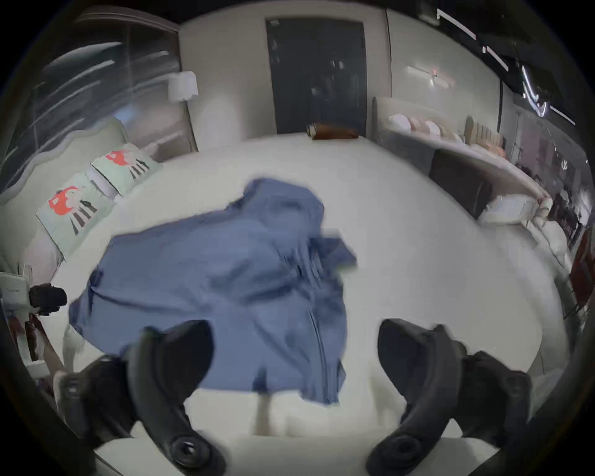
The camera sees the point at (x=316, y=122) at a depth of 2.4 m.
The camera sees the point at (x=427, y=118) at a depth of 1.9 m.
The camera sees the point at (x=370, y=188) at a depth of 0.4 m.
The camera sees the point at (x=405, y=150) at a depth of 1.7 m.
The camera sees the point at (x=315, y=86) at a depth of 2.0 m.
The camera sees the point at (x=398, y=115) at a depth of 1.9 m.
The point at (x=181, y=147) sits 2.0 m from the camera.
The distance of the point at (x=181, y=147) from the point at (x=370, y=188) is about 2.7 m.
